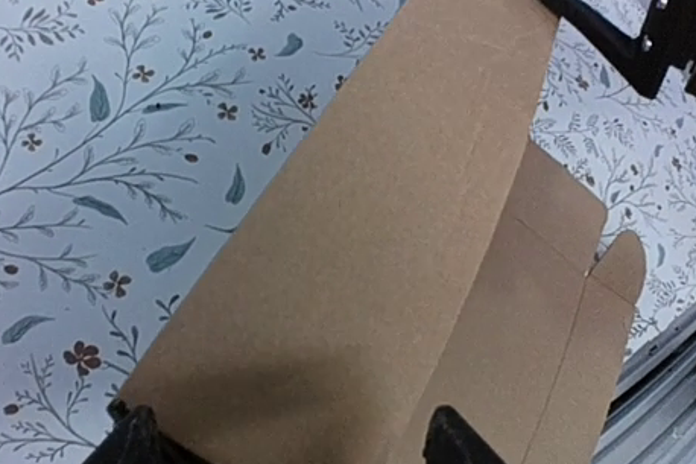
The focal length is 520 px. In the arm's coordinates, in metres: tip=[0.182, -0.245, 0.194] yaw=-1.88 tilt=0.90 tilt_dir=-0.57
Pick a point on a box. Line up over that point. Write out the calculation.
Box: pixel (389, 283)
Spot straight below the gripper: (275, 433)
Offset right in the picture: about 0.029 m
Offset up in the picture: about 0.035 m
Picture right, in the arm's axes = (cos(yaw), sin(yaw)) = (cos(-1.88), sin(-1.88)) = (-0.304, -0.953)
Picture up, in the arm's axes = (-sin(yaw), cos(yaw)) = (0.953, -0.304)
Move = offset right * picture right + offset up * picture up = 0.029 * (-0.304, -0.953) + 0.035 * (0.953, -0.304) = (0.025, -0.038) m
Target = tip + move = (0.182, -0.245) + (0.025, -0.038) = (0.207, -0.283) m
Distance to move = sqrt(0.025^2 + (-0.038)^2) = 0.045 m
Lined up before the move (within 0.02 m)? 0.045 >= 0.02, so no
